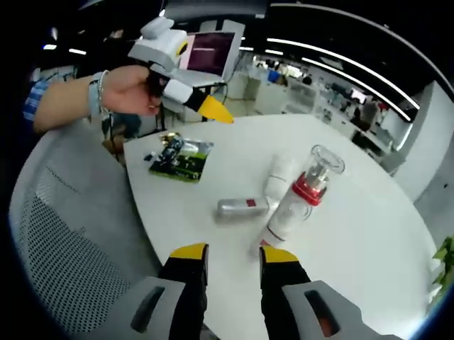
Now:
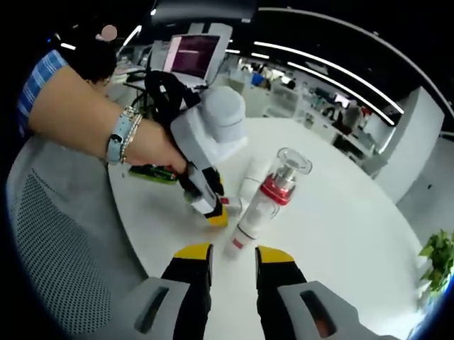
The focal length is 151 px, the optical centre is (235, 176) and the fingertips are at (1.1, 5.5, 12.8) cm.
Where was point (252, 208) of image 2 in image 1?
[284, 209]
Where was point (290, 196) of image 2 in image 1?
[322, 196]
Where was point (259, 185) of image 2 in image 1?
[291, 185]
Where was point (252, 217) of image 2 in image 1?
[284, 218]
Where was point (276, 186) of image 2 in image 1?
[308, 186]
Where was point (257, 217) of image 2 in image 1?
[289, 218]
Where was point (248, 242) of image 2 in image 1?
[276, 243]
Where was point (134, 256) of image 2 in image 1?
[153, 255]
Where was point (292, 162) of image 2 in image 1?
[325, 161]
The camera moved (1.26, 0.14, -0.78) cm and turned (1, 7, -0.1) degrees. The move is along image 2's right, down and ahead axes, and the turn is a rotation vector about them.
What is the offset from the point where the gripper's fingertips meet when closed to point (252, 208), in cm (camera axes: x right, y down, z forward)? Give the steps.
Same point in image 1: (284, 209)
Lens distortion: too large to triangulate
Depth by eye ≈ 15.3 cm
Right of the camera = (x − centre x) × depth / focal length = (252 − 235) × 15.3 / 151 = 1.7 cm
Down from the camera = (y − centre y) × depth / focal length = (208 − 176) × 15.3 / 151 = 3.2 cm
Offset = (right, down, depth) − fingertips = (1.7, 3.2, 15.3) − (1.1, 5.5, 12.8) = (0.6, -2.3, 2.5) cm
Between the fingers? no
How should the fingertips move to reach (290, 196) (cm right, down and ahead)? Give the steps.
Same point in image 1: (322, 196)
Lens distortion: too large to triangulate
Depth by eye ≈ 15.7 cm
Right of the camera ≈ 6.0 cm
Down from the camera ≈ 2.2 cm
Offset = (right, down, depth) − fingertips = (6.0, 2.2, 15.7) − (1.1, 5.5, 12.8) = (4.9, -3.3, 2.9) cm
Between the fingers? no
